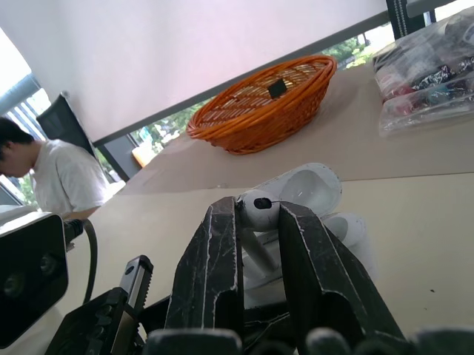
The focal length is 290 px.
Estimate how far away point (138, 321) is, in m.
0.127
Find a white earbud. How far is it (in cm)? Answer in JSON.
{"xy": [257, 210], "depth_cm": 9.5}
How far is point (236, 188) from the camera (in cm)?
39.1
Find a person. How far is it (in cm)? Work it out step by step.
Pixel: (52, 177)
Edges: (36, 199), (59, 140)
Span in pixels = √((59 - 36)² + (199 - 140)²) = 63 px
Real span ≈ 25.6 cm
Depth = focal length × real span / span in pixels = 290 × 25.6 / 63 = 117.8 cm
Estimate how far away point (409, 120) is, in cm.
29.5
